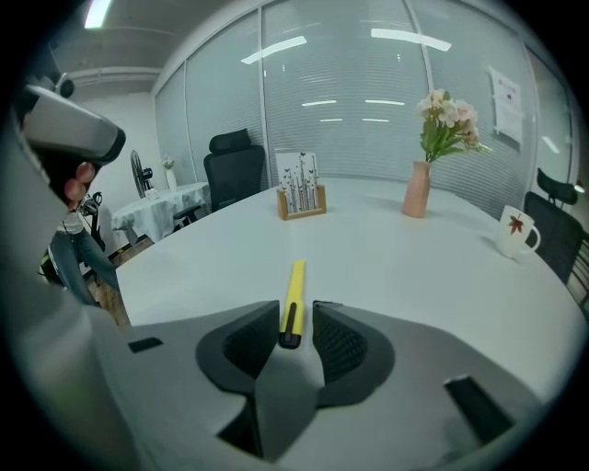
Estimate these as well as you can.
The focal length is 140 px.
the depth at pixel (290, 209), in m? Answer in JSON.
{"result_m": 0.294}
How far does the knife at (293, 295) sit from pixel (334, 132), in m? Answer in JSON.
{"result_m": 0.972}
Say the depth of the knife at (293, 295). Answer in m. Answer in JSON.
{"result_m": 0.125}
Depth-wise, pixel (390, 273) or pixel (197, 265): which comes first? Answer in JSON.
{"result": "pixel (390, 273)"}
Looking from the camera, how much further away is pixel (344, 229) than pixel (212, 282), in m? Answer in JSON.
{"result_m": 0.097}
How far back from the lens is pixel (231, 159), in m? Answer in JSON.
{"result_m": 0.979}
